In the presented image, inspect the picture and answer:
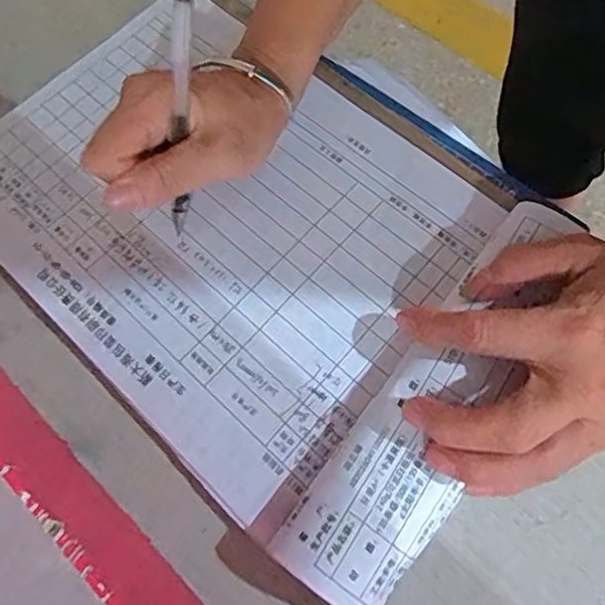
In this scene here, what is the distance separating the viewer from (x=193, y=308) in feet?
1.091

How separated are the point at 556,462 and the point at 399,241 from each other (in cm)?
13.7

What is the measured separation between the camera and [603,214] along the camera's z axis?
114.7 centimetres

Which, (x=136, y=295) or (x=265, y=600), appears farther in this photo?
(x=136, y=295)

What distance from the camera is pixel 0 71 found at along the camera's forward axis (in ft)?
1.291

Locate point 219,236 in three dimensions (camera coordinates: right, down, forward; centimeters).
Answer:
(-4.6, -3.8, 34.5)

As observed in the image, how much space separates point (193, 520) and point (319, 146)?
0.693 ft

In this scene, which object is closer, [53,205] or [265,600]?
[265,600]

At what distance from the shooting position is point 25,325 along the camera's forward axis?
0.339 meters

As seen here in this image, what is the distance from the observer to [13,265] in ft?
1.122

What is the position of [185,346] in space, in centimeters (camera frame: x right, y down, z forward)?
(-6.0, 2.1, 32.6)

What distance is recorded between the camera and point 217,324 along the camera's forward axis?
32.9 cm

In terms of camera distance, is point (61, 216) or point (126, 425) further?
point (61, 216)

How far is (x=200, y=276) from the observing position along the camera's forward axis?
33.9cm

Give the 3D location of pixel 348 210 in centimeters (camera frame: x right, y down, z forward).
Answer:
(2.7, -5.4, 34.7)

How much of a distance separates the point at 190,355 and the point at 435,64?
112.4 cm

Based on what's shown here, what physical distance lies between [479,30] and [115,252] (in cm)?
117.4

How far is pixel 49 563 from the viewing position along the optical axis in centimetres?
29.1

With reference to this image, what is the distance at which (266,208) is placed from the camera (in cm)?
34.9

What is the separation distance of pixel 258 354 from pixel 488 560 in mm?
142

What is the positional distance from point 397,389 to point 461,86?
43.80 inches
